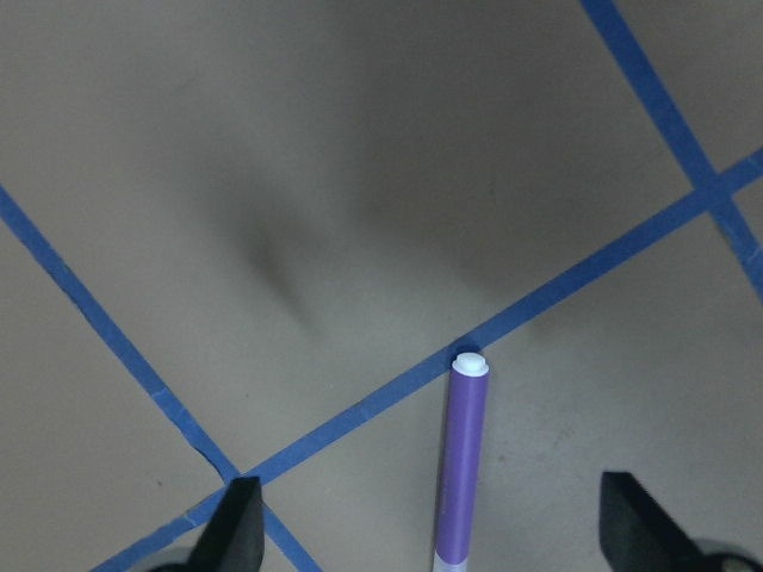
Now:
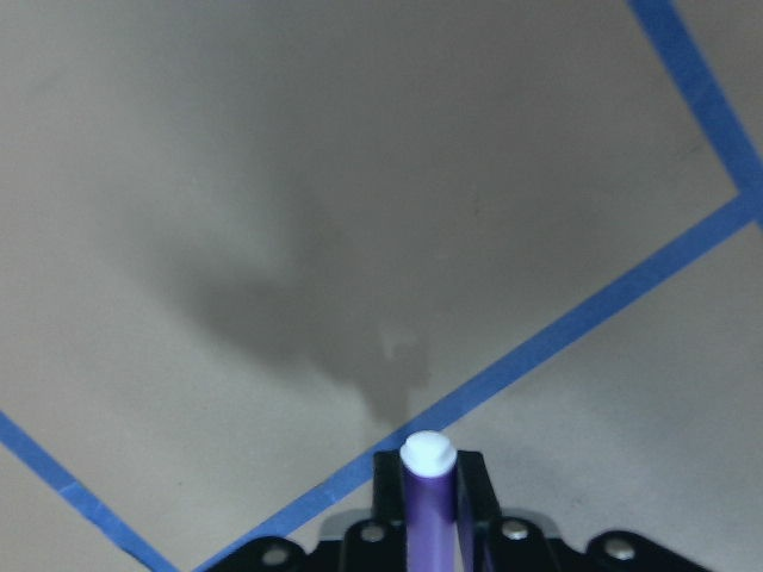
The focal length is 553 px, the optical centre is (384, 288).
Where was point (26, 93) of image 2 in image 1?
[170, 86]
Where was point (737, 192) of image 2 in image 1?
[692, 188]
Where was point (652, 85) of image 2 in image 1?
[627, 104]
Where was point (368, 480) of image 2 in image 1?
[395, 404]
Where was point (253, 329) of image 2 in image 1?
[316, 273]
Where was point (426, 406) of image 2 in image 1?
[444, 345]
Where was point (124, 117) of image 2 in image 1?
[238, 107]
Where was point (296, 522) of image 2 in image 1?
[335, 434]
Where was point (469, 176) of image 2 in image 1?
[487, 165]
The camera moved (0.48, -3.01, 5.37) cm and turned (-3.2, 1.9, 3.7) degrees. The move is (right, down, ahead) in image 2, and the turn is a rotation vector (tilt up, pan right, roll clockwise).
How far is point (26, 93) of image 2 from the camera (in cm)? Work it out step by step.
Same point in image 1: (170, 86)
Lens distortion: small
Without the rotation = (170, 86) rotated by (3.2, -1.9, -3.7) degrees = (130, 63)
Disparity in x = 130 - 26 = 104 px
Pixels from centre = 130 - 384 = -254 px
Depth = (focal length * move right - pixels from centre * move ahead) / disparity = (553 * 0.48 - (-254) * 5.37) / 104 = (265.44 - (-1363.98)) / 104 = 1629.42 / 104 = 15.7 cm
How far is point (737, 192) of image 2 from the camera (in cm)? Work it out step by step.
Same point in image 1: (692, 188)
Lens distortion: small
Without the rotation = (692, 188) rotated by (3.2, -1.9, -3.7) degrees = (664, 139)
Disparity in x = 664 - 737 = -73 px
Pixels from centre = 664 - 384 = 280 px
Depth = (focal length * move right - pixels from centre * move ahead) / disparity = (553 * 0.48 - 280 * 5.37) / (-73) = (265.44 - 1503.6) / (-73) = -1238.16 / (-73) = 17.0 cm
